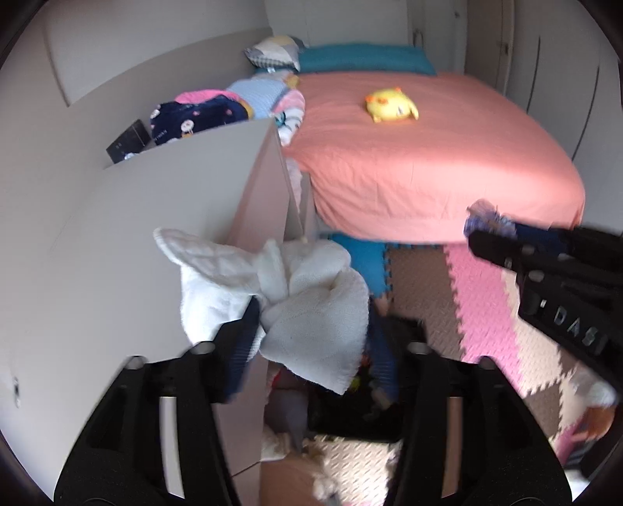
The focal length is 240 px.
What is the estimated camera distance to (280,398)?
73.3 centimetres

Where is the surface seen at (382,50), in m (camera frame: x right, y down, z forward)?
(0.539, -1.535, 1.326)

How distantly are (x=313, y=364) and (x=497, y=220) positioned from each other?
136 mm

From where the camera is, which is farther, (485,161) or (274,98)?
(274,98)

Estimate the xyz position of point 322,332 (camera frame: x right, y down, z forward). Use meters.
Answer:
(0.004, 0.037, 0.100)

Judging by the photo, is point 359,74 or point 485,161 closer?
point 485,161

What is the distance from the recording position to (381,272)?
0.991 m

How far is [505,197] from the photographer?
0.730 meters

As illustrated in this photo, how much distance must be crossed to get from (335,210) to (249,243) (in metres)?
0.655

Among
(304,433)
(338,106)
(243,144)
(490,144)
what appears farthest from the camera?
(338,106)

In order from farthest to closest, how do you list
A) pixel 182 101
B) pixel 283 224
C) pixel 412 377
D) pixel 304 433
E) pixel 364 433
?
1. pixel 304 433
2. pixel 182 101
3. pixel 364 433
4. pixel 283 224
5. pixel 412 377

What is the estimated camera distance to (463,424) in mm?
49

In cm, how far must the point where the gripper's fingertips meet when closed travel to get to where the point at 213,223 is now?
14.9

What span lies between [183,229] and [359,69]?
1821mm

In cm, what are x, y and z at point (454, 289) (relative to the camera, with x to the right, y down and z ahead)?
(59.6, 17.3, 88.0)

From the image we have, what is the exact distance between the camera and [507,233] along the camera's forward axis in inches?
4.52

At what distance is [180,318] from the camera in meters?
0.166

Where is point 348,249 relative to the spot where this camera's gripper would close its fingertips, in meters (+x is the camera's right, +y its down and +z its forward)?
(0.160, -0.032, 0.954)

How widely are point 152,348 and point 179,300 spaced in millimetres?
50

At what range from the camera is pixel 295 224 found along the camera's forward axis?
22.18 inches

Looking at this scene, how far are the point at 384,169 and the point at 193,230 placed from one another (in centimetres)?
67.0

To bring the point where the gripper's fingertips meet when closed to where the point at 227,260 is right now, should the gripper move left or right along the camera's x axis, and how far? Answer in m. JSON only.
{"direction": "left", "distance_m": 0.047}

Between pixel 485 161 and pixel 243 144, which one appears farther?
pixel 485 161

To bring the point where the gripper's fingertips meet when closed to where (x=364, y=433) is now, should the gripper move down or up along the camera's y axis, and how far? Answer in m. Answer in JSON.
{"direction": "down", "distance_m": 0.455}

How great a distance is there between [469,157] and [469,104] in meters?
0.669

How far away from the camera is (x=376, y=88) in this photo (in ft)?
3.697

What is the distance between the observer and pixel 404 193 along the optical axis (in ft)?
2.594
